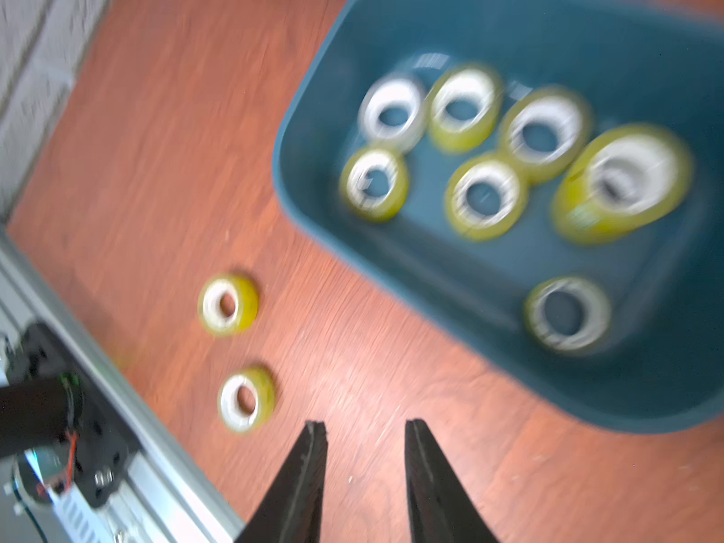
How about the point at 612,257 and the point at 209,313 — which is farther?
the point at 209,313

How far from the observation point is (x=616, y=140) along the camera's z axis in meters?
0.152

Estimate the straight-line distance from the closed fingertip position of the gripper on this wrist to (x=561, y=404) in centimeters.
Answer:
8.8

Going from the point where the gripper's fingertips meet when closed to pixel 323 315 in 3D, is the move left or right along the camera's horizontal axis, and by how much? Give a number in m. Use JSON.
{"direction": "left", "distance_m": 0.034}

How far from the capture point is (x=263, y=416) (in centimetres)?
23.9

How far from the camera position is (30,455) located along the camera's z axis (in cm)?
30.3

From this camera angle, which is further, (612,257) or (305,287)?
(305,287)

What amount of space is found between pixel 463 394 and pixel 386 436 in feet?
0.202

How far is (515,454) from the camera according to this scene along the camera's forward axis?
0.191 meters

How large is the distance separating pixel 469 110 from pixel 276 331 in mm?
217

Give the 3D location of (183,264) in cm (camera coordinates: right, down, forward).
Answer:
(-16.9, -0.6, 29.4)

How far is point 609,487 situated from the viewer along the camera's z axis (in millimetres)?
175

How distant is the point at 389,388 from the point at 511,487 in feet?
0.310

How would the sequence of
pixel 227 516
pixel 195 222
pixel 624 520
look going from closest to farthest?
1. pixel 624 520
2. pixel 227 516
3. pixel 195 222

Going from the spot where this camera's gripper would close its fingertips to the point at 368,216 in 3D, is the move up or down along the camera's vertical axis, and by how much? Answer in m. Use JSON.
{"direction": "up", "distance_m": 0.087}

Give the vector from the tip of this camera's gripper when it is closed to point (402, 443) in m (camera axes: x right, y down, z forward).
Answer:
(0.025, 0.063, 0.118)

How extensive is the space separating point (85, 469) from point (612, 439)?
434mm

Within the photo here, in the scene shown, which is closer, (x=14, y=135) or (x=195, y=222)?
(x=195, y=222)

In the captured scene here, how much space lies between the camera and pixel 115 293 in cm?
32.1

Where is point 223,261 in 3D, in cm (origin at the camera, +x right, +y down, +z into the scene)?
(-12.5, -0.8, 27.9)

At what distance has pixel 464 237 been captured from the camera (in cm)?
21.0

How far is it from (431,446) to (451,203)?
151 millimetres

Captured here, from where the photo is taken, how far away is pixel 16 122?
0.407 metres

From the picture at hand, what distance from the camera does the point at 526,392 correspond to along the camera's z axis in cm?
19.2

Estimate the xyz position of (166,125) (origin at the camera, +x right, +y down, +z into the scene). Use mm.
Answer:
(-200, -140, 318)

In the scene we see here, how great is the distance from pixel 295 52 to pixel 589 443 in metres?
0.354

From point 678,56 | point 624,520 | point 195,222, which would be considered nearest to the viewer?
point 678,56
